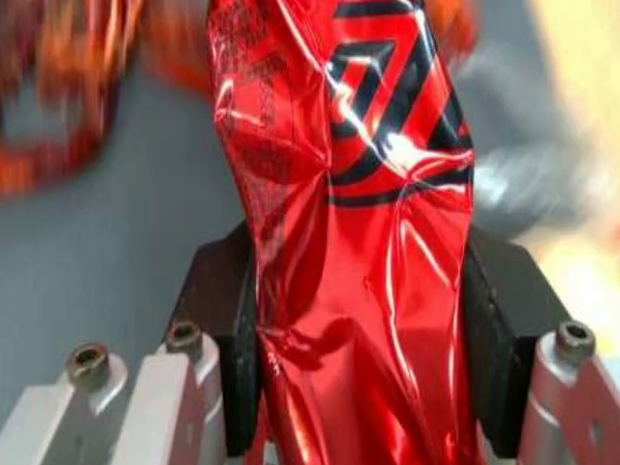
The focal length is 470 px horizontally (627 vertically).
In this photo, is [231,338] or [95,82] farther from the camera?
[95,82]

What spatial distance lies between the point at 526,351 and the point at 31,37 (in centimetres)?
15.6

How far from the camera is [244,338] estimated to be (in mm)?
90

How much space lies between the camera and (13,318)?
0.146m

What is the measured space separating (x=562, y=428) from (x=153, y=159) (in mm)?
145

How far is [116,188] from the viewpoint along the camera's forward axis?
6.56 inches

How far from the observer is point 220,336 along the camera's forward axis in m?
0.085

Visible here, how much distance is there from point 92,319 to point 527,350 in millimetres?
131

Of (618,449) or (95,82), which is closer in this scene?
(618,449)

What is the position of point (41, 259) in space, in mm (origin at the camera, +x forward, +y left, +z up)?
(153, 87, -6)

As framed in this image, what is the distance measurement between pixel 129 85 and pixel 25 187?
44 millimetres

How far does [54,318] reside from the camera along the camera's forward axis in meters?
0.151

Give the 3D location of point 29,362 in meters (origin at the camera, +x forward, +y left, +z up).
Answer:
(0.145, 0.086, -0.030)

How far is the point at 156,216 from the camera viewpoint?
6.68 inches

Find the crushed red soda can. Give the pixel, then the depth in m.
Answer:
[352, 193], 0.088 m

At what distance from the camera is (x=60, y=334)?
150mm

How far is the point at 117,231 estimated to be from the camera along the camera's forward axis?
16.4 cm

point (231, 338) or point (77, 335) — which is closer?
point (231, 338)
